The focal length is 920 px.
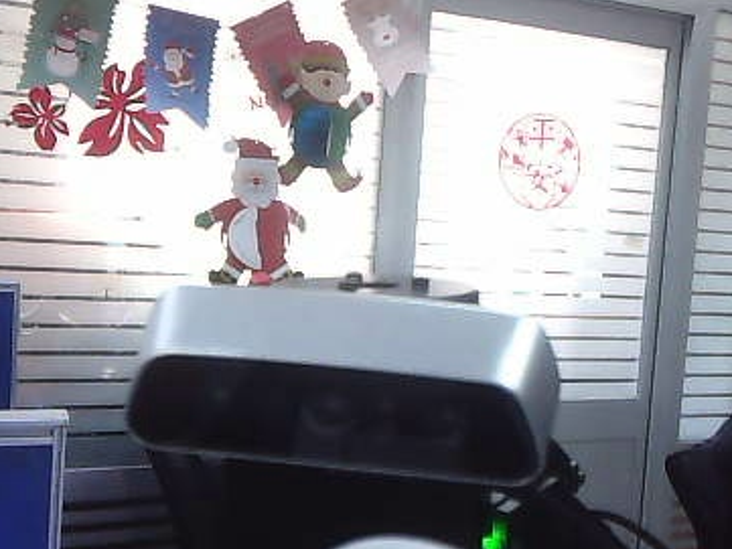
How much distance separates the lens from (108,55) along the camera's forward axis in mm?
1462

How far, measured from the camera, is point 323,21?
158.2 cm

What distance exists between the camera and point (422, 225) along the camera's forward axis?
5.401ft

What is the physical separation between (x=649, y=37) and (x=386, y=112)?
1.812 ft

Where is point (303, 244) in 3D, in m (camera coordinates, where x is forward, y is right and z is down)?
(1.591, -0.109, -0.053)

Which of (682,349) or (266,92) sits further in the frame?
(682,349)

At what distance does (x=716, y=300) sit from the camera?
1813 millimetres

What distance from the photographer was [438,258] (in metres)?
1.656

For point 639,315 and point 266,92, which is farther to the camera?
point 639,315

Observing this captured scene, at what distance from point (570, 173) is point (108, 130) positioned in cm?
83.6

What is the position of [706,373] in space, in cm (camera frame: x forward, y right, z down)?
(180.8, 66.9, 19.6)

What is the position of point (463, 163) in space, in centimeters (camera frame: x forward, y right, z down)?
(166.5, 17.6, -20.2)

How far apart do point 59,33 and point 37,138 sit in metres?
0.167

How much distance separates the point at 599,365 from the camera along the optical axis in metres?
1.753

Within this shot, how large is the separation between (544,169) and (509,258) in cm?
17.9

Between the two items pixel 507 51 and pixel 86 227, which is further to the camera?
pixel 507 51

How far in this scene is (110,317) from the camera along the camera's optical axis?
1472mm

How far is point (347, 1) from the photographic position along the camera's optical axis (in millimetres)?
1590

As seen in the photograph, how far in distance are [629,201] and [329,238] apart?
595 millimetres

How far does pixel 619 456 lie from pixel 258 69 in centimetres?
98.4

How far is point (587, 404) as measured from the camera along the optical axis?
1740 millimetres
